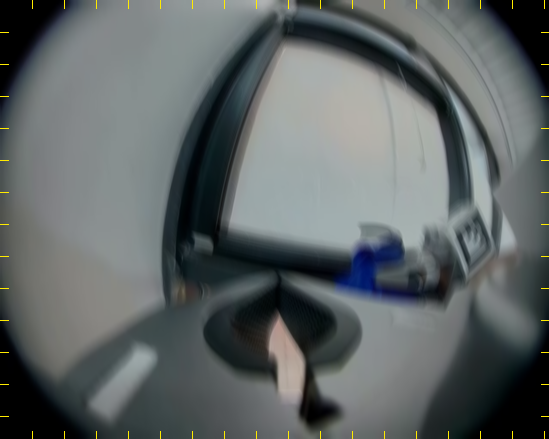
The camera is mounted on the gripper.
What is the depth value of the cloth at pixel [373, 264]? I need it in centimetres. 14.9
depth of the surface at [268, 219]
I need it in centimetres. 27.7
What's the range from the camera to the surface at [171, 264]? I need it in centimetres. 18.6
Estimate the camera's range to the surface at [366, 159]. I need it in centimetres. 27.4
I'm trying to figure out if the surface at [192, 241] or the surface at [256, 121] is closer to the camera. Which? surface at [192, 241]
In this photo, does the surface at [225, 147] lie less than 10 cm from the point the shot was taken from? no
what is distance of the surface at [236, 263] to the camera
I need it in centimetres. 20.1
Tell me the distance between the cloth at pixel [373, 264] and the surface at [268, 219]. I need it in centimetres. 20.7
